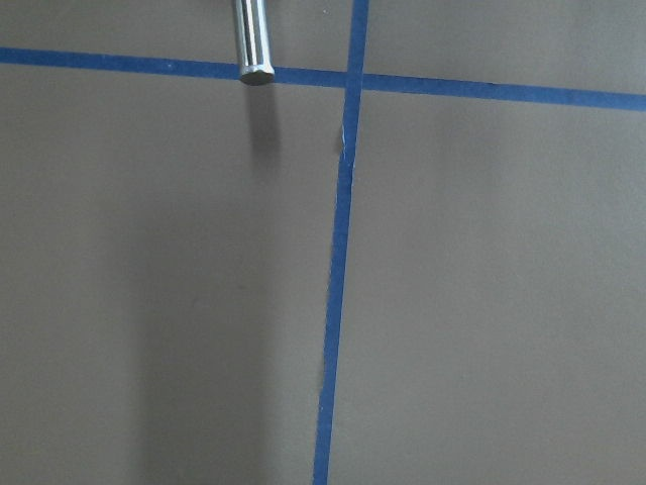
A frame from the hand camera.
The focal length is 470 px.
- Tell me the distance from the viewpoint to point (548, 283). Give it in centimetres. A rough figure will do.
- Point (548, 283) sits about 31cm away.
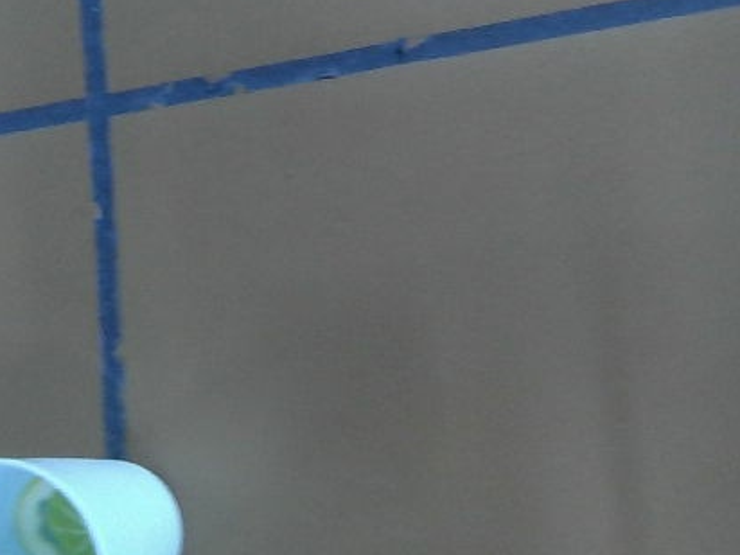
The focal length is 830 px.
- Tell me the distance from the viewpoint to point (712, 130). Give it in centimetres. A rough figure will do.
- Point (712, 130) sits about 30cm away.
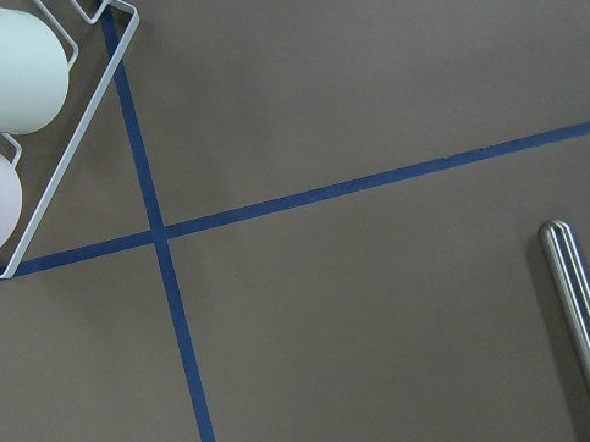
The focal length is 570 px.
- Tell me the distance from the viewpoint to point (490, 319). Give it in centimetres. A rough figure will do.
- Point (490, 319) sits about 44cm away.
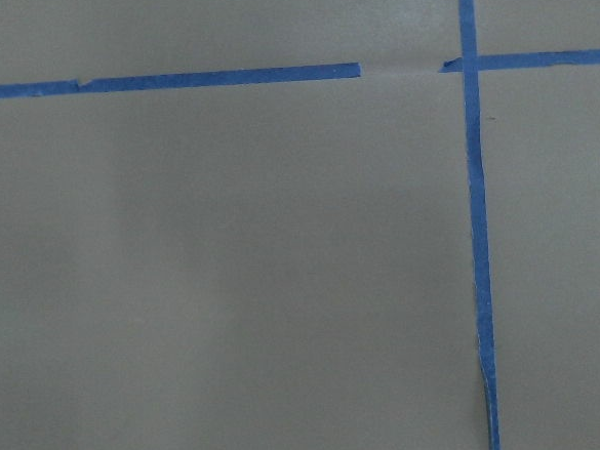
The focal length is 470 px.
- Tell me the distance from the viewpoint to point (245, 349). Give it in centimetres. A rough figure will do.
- Point (245, 349) sits about 31cm away.
